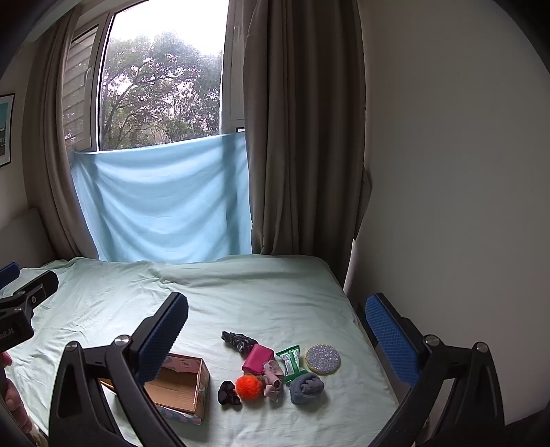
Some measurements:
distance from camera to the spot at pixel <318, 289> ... 32.6 inches.
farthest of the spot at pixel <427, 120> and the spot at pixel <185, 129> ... The spot at pixel <185, 129>.
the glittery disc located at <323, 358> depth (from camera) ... 21.4 inches.
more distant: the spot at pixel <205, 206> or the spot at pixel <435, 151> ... The spot at pixel <205, 206>.
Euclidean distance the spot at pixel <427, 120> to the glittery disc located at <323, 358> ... 33.2 inches.
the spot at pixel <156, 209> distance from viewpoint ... 42.2 inches.
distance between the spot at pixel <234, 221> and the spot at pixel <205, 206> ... 7.3 inches.
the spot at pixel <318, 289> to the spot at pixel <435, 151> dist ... 26.9 inches.
